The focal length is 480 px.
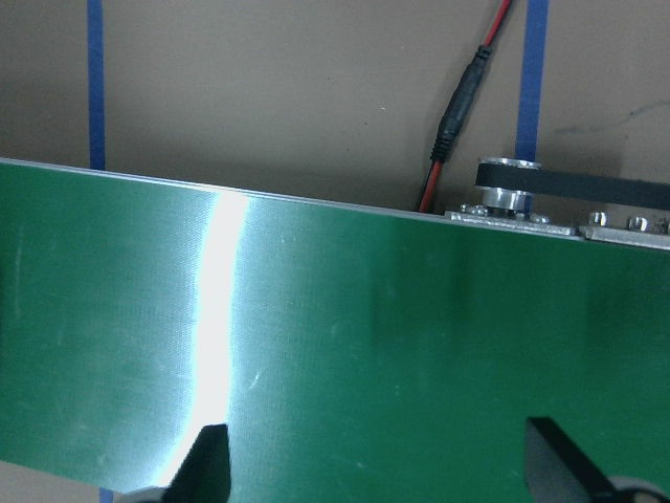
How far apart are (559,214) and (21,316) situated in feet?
0.884

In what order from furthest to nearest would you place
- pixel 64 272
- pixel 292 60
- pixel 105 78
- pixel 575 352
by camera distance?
pixel 105 78, pixel 292 60, pixel 64 272, pixel 575 352

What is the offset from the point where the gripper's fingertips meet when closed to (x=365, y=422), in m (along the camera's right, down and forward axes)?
(0.000, 0.014, 0.046)

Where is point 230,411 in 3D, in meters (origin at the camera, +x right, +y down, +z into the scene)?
(-0.049, 0.073, 0.216)

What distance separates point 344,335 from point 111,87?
204 millimetres

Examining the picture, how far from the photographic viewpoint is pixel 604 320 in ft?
0.604

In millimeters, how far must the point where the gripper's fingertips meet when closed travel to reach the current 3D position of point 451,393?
51

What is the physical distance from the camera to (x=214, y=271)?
0.211 meters

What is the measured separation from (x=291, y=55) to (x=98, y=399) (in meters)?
0.199

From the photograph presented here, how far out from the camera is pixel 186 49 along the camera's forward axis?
27.1 cm

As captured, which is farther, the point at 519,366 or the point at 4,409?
the point at 4,409

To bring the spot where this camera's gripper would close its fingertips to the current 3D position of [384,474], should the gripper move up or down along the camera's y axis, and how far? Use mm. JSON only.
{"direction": "down", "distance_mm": 36}

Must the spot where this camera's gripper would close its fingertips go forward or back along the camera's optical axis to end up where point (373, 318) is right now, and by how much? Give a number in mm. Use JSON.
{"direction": "forward", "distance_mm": 40}

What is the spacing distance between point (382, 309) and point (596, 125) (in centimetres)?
14.5

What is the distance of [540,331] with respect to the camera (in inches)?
7.43

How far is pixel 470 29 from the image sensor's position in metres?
0.244

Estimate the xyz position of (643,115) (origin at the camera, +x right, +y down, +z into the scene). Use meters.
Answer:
(0.147, -0.065, 0.235)

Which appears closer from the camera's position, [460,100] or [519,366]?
[519,366]

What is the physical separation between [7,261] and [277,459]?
0.517ft

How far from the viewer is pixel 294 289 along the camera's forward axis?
0.672 feet

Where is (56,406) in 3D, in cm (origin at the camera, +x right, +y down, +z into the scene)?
(-13.7, 7.6, 23.2)

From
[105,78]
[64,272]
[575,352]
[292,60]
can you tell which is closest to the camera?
[575,352]

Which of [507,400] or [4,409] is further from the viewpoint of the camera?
[4,409]

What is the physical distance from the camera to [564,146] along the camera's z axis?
0.796ft

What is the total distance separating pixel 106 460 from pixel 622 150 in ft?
0.957

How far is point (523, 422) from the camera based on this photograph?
0.194 m

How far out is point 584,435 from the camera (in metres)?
0.191
